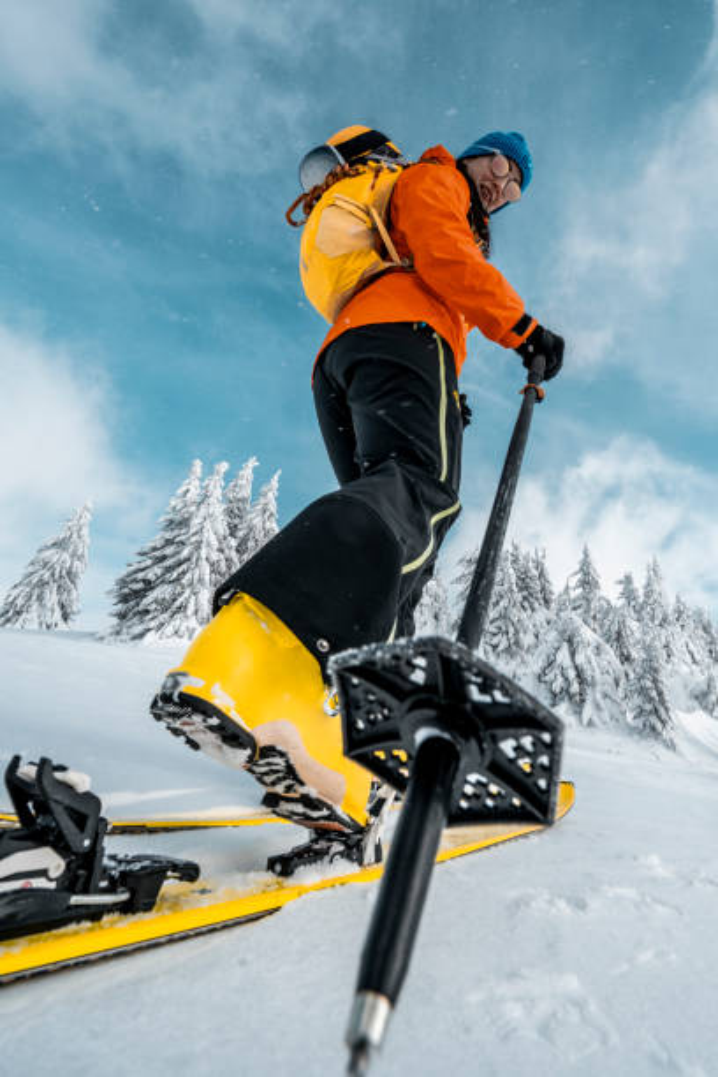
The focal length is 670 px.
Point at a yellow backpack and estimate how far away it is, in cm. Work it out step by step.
Position in the image: (345, 215)
Edge pixels: (328, 321), (361, 127)
Size in the image = √((361 - 328)² + (321 - 127)²) = 197 px
Actual size ≈ 49.3 cm
Distance from the camera = focal length · actual size / size in the image = 670 · 49.3 / 197 = 167.7 cm
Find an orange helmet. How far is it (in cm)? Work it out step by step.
Position in the image: (344, 152)
Edge pixels: (300, 171), (386, 136)
Size in the image = √((386 - 300)² + (171 - 136)²) = 93 px
Actual size ≈ 25.1 cm
Distance from the camera = focal length · actual size / size in the image = 670 · 25.1 / 93 = 180.8 cm
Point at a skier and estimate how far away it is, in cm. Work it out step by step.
Position in the image: (373, 497)
Edge pixels: (268, 803), (495, 132)
Size in the image = √((495 - 268)² + (803 - 132)²) = 708 px
Actual size ≈ 143.9 cm
Distance from the camera = focal length · actual size / size in the image = 670 · 143.9 / 708 = 136.2 cm
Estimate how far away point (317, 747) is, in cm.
124.7
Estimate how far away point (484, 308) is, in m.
1.553
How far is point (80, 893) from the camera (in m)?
1.007
